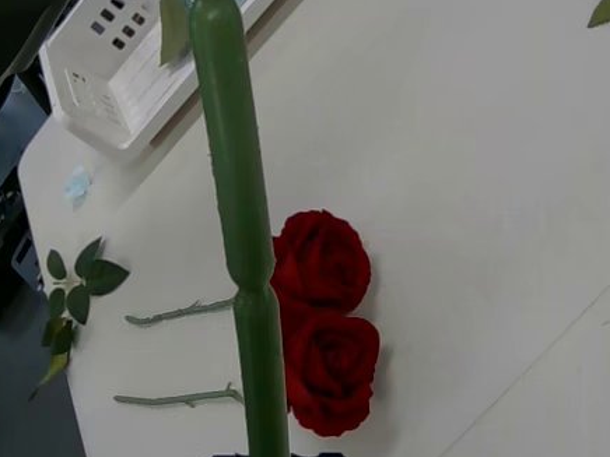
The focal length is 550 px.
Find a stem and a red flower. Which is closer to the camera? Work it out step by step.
Stem: pixel (193, 309), depth ≈ 54.7 cm
Red flower: pixel (329, 371), depth ≈ 36.5 cm
Compare the depths: 36.5 < 54.7
Closer: red flower
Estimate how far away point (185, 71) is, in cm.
73.1
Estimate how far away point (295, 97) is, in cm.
58.7
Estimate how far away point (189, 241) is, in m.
0.60
